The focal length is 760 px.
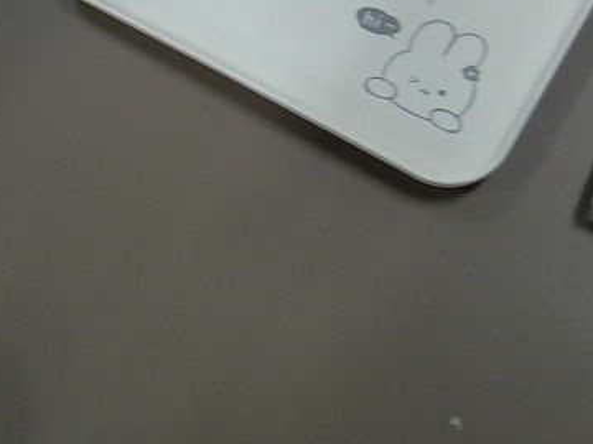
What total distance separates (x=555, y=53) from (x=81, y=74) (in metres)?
0.279

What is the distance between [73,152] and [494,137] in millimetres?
240

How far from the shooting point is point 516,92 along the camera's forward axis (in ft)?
1.387

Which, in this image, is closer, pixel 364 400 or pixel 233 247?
pixel 364 400

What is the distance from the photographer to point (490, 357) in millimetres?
382

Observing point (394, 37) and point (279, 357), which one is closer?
point (279, 357)

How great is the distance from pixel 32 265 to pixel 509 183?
0.264 meters

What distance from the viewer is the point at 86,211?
0.428 m

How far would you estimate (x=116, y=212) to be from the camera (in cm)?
42.6

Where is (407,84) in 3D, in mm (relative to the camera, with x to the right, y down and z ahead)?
(63, -79, 432)

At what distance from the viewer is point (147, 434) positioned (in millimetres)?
386

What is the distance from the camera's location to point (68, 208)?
0.430 meters

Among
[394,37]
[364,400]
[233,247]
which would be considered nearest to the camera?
[364,400]

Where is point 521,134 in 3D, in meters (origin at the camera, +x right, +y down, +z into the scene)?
(0.123, -0.049, 0.418)

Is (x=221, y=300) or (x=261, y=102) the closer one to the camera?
(x=221, y=300)

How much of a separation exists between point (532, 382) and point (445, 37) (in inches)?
7.77

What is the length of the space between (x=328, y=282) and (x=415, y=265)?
46 mm

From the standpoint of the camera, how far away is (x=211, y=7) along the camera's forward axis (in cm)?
46.2

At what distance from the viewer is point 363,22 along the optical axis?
44.8cm

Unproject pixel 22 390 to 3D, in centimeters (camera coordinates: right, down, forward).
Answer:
(-14.2, 8.7, 39.9)

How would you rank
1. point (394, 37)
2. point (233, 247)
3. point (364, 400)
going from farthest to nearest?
point (394, 37), point (233, 247), point (364, 400)

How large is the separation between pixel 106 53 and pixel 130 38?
1.8 centimetres

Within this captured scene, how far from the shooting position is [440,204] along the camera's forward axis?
16.12 inches
